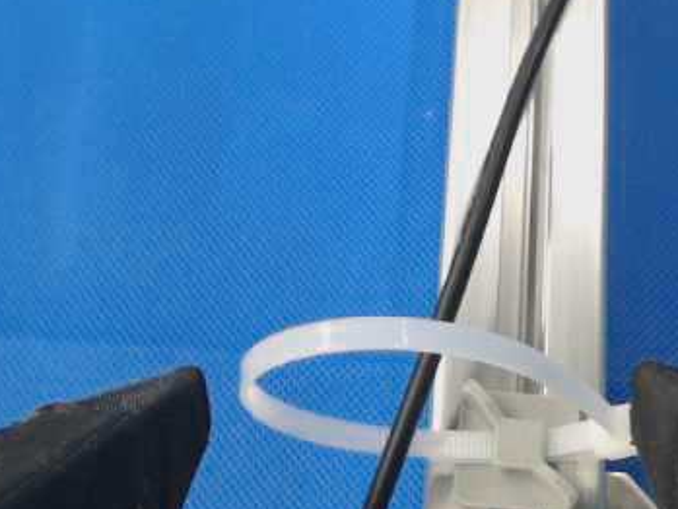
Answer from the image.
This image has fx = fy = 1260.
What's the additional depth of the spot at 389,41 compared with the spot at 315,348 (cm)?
11.0 centimeters
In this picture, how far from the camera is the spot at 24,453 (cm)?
10.7 centimeters
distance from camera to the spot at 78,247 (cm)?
25.3 centimeters
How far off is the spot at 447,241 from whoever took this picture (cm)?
22.5 centimeters
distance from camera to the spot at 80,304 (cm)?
24.7 centimeters
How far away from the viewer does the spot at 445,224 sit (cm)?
22.6 centimeters
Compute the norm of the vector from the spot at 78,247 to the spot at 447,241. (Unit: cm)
7.6 centimeters
